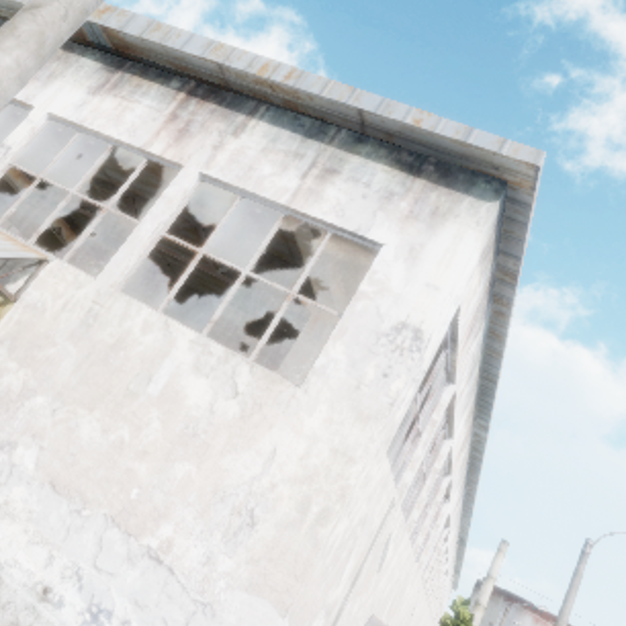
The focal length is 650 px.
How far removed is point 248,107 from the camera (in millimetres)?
12132

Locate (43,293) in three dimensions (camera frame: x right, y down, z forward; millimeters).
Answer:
(-4591, -373, 11016)

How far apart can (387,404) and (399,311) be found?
54.8 inches

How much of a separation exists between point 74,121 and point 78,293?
4116 millimetres

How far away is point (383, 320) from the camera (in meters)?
9.82

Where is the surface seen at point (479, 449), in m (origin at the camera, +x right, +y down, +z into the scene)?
(5.86, 4.62, 24.46)

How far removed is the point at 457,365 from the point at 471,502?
21494 mm

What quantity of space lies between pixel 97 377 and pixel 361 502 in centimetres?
434

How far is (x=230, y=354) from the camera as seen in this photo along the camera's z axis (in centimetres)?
998

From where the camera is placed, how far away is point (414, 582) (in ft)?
78.8

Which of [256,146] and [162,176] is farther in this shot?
[162,176]

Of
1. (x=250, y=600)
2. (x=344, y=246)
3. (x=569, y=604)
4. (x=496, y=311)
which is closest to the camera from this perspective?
(x=250, y=600)

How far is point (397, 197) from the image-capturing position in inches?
421

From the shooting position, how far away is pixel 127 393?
9.98 metres

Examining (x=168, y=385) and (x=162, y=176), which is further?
(x=162, y=176)

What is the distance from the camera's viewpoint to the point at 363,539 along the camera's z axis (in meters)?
11.2

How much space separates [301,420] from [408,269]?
279 cm

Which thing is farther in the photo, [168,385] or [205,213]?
[205,213]

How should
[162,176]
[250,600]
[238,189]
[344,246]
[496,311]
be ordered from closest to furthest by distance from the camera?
[250,600], [238,189], [496,311], [344,246], [162,176]

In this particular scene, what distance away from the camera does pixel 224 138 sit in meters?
11.9

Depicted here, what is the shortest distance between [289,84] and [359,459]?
6521mm

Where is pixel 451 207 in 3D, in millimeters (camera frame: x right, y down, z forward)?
(2203, -1734, 10460)

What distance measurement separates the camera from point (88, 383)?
400 inches
